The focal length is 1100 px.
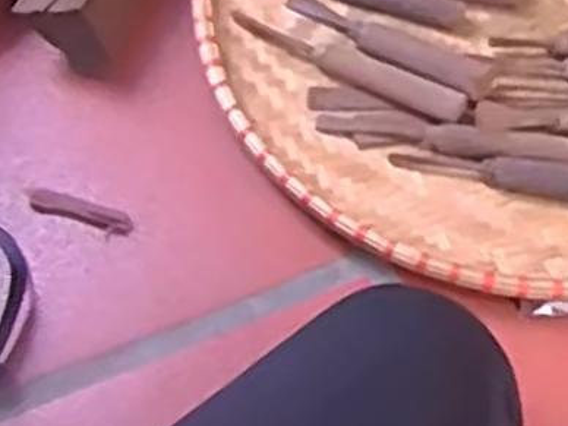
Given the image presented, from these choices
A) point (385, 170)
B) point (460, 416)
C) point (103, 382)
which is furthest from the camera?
point (385, 170)

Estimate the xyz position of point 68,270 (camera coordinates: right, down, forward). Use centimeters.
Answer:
(-14.5, 3.8, 74.2)

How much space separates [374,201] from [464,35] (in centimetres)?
15.4

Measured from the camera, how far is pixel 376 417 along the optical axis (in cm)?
53.0

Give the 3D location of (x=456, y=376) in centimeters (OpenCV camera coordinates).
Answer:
(8.5, 8.1, 54.2)

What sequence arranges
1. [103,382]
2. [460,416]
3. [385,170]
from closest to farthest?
[460,416] < [103,382] < [385,170]

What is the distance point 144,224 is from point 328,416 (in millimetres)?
263

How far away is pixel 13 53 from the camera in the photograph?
0.82 m

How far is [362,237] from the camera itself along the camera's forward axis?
0.72m

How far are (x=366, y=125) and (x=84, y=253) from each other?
218 millimetres

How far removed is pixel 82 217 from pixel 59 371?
10.8 cm

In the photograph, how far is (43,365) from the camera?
0.72 m

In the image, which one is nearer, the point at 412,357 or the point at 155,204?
the point at 412,357

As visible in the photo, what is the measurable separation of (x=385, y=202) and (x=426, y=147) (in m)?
0.05

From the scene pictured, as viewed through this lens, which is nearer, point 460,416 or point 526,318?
point 460,416

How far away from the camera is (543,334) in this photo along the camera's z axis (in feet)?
2.36

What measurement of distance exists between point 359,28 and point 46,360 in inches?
13.10

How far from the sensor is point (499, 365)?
0.56 meters

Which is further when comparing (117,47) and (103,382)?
(117,47)

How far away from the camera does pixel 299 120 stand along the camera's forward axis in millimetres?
788

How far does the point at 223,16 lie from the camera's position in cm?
81.8

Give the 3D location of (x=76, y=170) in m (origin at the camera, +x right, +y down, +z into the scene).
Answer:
(-0.145, -0.030, 0.774)

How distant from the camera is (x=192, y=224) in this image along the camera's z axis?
2.447ft
